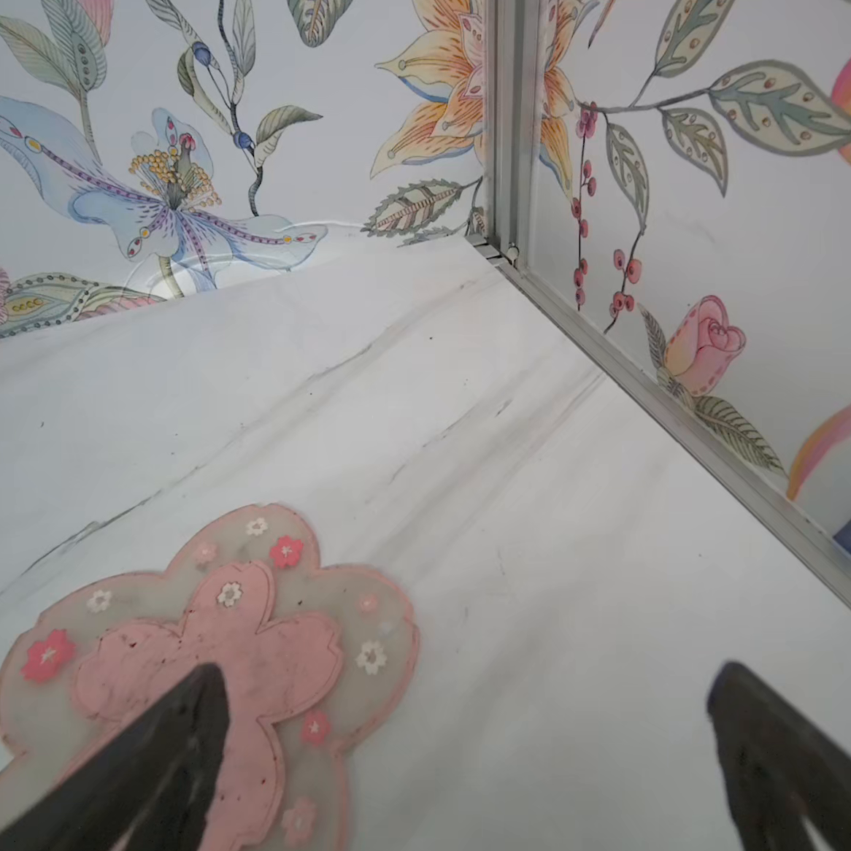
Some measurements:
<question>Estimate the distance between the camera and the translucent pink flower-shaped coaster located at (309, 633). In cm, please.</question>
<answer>19.2</answer>
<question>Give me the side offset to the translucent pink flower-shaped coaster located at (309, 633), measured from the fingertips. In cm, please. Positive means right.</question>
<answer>-5.8</answer>
